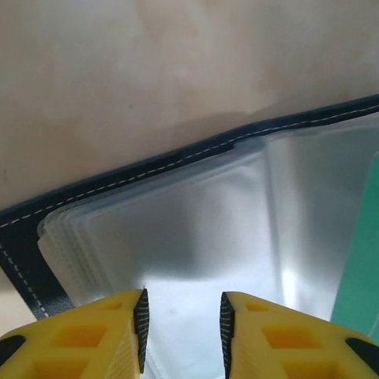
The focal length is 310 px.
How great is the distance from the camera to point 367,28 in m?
0.102

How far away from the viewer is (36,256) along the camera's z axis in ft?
0.305

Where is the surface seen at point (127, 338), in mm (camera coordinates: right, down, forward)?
(-14, 34, 70)

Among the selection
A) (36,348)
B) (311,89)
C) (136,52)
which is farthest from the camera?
(311,89)

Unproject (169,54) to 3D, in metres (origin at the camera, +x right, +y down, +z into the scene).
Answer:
(-0.005, -0.036, 0.083)

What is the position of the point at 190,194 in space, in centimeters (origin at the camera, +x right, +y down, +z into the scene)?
(0.0, 0.2, 10.0)

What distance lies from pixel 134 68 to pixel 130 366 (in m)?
0.076

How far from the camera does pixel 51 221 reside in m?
0.090

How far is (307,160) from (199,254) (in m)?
0.050

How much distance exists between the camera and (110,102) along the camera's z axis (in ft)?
0.273

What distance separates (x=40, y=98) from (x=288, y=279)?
112 millimetres

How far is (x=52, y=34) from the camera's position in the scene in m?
0.072

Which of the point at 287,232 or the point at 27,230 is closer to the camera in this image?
the point at 27,230

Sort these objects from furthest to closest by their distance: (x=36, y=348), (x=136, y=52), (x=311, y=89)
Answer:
(x=311, y=89)
(x=136, y=52)
(x=36, y=348)

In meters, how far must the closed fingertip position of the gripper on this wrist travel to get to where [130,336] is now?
0.025

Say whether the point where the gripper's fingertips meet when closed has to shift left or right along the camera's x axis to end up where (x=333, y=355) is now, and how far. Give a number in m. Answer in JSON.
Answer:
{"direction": "right", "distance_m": 0.029}

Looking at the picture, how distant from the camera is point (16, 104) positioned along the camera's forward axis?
0.248 feet

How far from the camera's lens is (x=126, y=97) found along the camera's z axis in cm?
8.4

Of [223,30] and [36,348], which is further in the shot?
[223,30]

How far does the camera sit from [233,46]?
89mm

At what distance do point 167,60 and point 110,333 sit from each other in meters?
0.069

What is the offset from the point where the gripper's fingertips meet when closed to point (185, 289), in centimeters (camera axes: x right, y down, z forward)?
(0.0, 0.2, 2.2)

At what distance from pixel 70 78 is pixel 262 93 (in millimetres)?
57

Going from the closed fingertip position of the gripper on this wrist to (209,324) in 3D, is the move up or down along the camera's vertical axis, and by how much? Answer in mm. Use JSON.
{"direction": "down", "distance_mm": 21}

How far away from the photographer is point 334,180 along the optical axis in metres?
0.117

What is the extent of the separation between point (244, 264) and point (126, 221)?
0.049 metres
